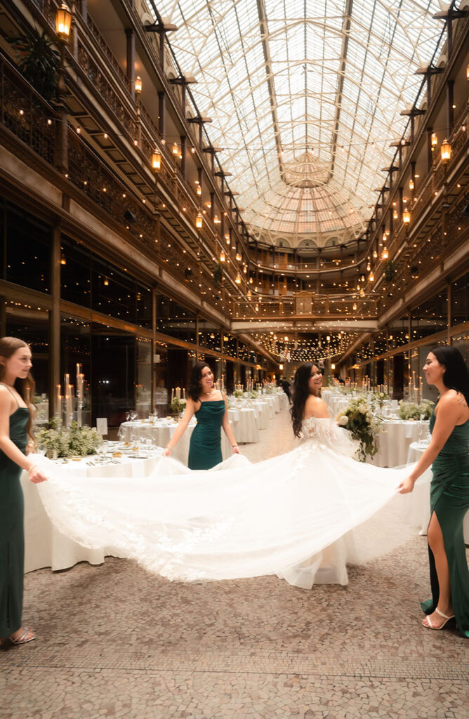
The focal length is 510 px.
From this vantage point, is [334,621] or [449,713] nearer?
[449,713]

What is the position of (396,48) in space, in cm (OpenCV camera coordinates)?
(679, -1303, 2153)

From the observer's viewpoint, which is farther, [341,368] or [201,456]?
[341,368]

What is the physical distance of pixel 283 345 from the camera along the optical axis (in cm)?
5000

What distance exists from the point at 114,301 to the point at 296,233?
39.2m

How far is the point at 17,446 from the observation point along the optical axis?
123 inches

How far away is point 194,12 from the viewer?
2027 centimetres

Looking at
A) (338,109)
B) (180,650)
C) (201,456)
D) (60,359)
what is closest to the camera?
(180,650)

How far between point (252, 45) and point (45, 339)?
19.5 metres

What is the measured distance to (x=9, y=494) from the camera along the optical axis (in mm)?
2982

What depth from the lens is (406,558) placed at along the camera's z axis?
4641mm

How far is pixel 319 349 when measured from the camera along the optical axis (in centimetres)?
4562

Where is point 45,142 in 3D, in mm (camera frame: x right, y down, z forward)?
(-3141, -3607, 8523)

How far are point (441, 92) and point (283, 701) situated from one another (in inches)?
796

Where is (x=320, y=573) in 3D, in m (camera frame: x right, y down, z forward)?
(0.68, 1.68, 4.05)

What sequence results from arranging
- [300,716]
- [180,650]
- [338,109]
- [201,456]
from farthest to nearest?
[338,109] → [201,456] → [180,650] → [300,716]

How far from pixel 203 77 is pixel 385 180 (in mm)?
14629

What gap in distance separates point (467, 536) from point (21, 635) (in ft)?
12.4

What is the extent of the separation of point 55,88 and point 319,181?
39.5 metres

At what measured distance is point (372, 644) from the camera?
3.08 meters

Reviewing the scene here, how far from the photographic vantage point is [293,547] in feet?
11.4

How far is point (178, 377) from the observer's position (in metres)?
18.8

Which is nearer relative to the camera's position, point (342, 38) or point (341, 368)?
point (342, 38)
